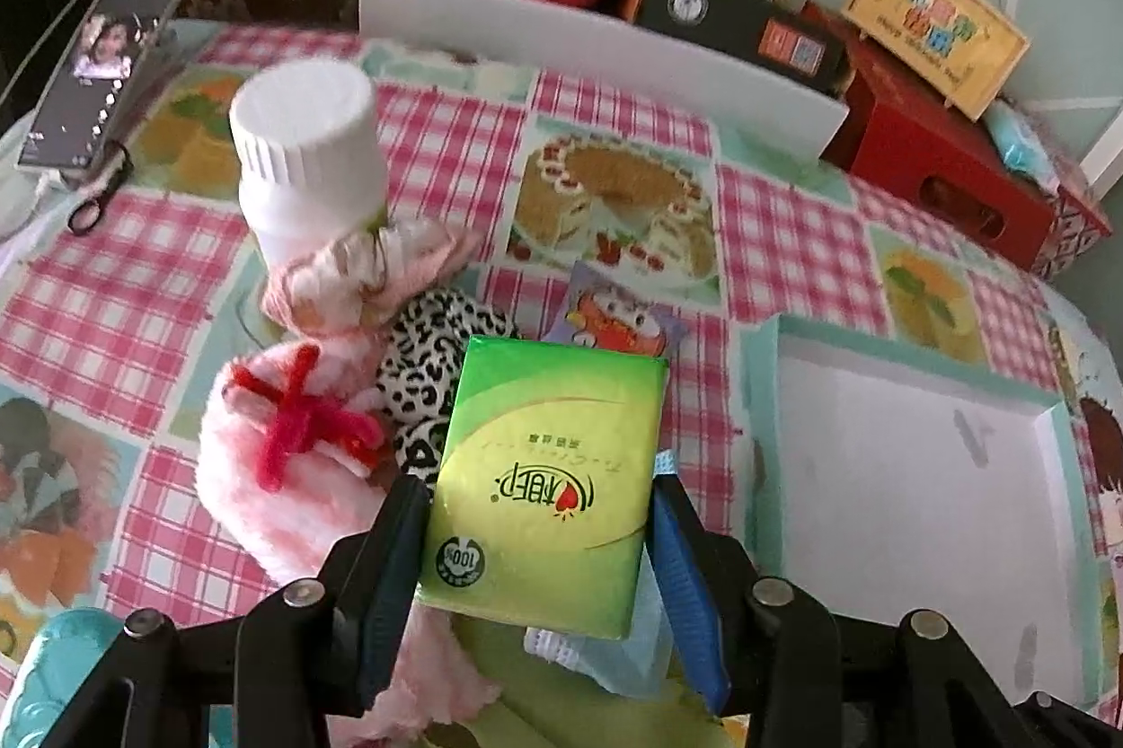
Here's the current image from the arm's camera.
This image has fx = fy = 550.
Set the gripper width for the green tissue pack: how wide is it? Around 4.4 cm
